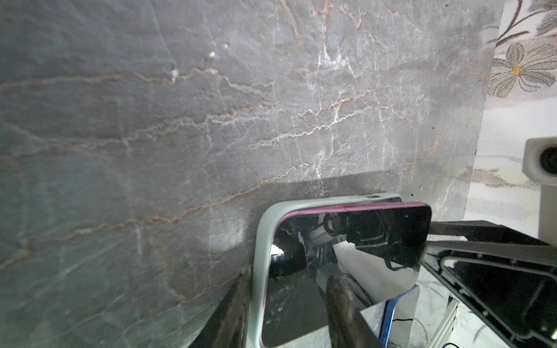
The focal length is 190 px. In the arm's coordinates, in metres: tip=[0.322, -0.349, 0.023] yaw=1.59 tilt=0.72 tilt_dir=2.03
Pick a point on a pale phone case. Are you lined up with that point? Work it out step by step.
Pale phone case: at (261, 238)
Where the gripper would land if it went straight down: (282, 282)
Error right in the image: about -0.007 m
Error up in the image: about 0.021 m
Image right, in the arm's axes = (cos(yaw), sin(yaw)) = (cos(1.59), sin(1.59)) = (-0.019, 1.000)
Image up, in the arm's axes = (-sin(yaw), cos(yaw)) = (-1.000, -0.019)
Move = error right * image right + error up * image up = -0.007 * (-0.019, 1.000) + 0.021 * (-1.000, -0.019) = (-0.021, -0.007) m
Goal = tip + move = (0.322, -0.349) + (-0.021, -0.007) = (0.301, -0.356) m
Distance to move = sqrt((-0.021)^2 + (-0.007)^2) = 0.022 m
Lined up (within 0.02 m)? 0.022 >= 0.02, so no
